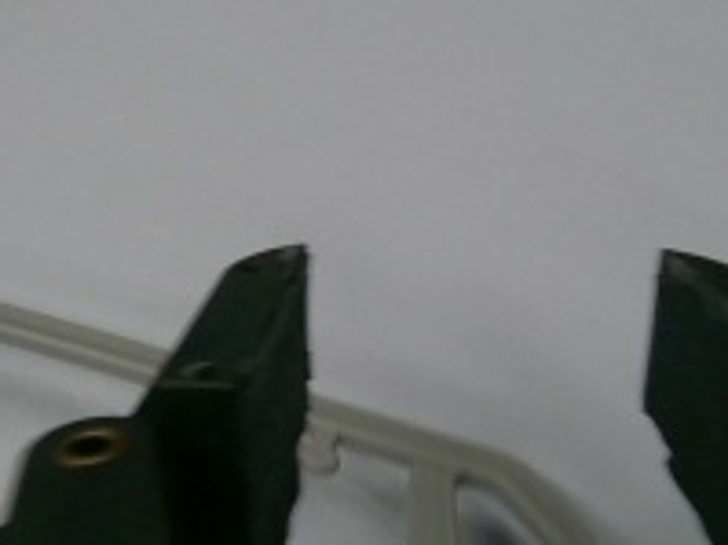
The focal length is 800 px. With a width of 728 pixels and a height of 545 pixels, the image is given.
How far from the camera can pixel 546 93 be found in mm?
278

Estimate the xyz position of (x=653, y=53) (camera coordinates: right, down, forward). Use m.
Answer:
(0.107, -0.081, 0.287)

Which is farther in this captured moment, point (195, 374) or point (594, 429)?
point (594, 429)

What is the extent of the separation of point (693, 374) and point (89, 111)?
25.9 cm

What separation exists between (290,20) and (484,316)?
0.162 meters

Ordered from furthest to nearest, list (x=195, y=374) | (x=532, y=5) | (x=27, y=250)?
(x=532, y=5) → (x=27, y=250) → (x=195, y=374)

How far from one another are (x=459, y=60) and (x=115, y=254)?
0.142m

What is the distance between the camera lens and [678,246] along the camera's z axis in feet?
0.757

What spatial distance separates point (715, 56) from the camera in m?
0.283

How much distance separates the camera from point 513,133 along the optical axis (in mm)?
267

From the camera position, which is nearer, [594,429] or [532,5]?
[594,429]

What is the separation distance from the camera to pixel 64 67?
314 millimetres

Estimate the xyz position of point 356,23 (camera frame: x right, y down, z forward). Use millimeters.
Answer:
(-3, -99, 314)

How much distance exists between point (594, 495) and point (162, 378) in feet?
0.469

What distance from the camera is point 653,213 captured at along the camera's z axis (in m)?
0.240

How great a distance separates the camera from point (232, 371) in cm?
7.3

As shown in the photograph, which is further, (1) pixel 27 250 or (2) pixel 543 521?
(1) pixel 27 250

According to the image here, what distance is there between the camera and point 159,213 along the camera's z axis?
0.850 ft

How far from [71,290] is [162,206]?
3.9cm

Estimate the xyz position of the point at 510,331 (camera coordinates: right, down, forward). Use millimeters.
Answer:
(41, 16, 219)

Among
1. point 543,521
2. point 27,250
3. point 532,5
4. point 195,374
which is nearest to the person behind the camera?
point 195,374

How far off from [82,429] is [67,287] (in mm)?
184

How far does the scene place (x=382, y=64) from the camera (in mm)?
297
